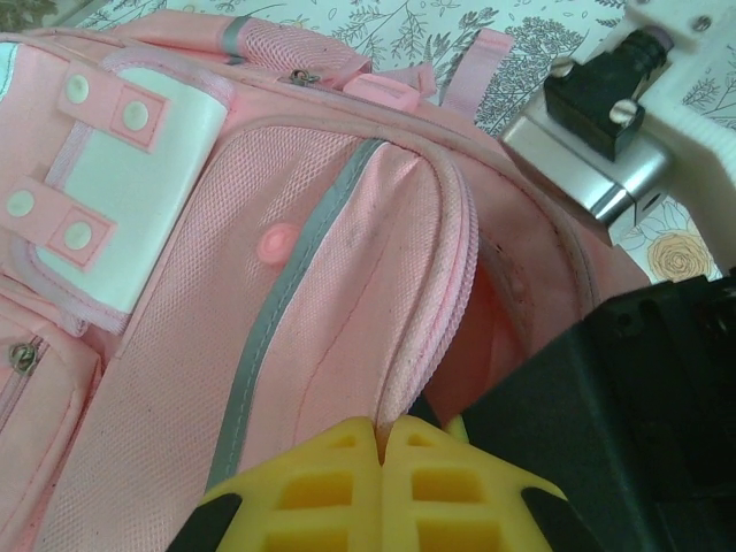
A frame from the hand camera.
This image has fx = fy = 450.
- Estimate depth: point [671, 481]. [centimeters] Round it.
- Point [671, 481] has a depth from the camera of 9 cm.
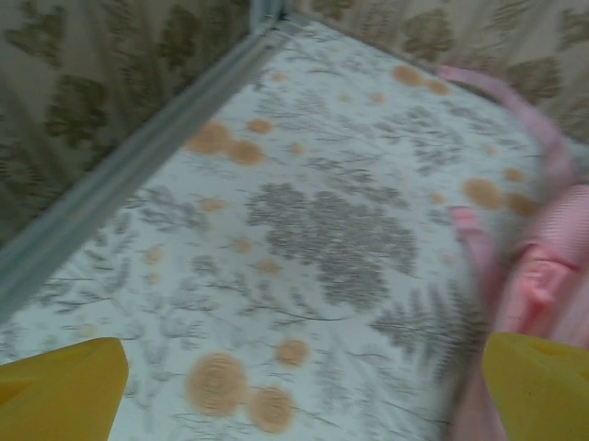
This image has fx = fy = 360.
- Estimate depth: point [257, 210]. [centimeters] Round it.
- Point [257, 210] has a depth from the camera of 31 cm.
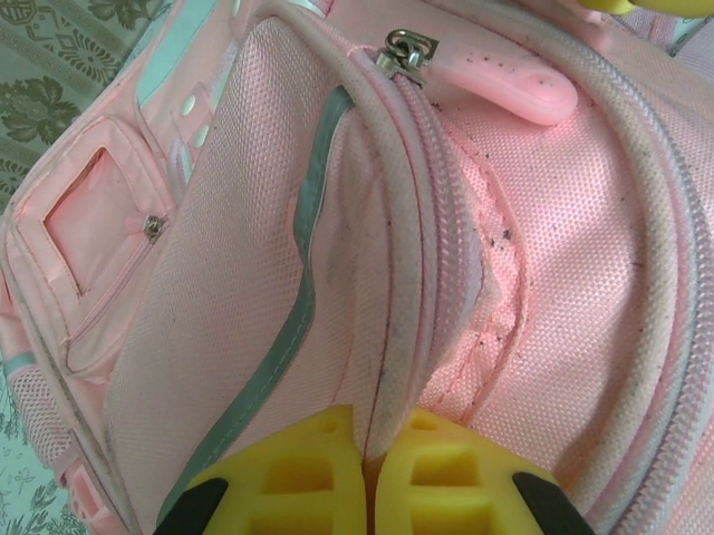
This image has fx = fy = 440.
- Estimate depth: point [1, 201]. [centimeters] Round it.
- Point [1, 201] has a depth from the camera of 42 cm.
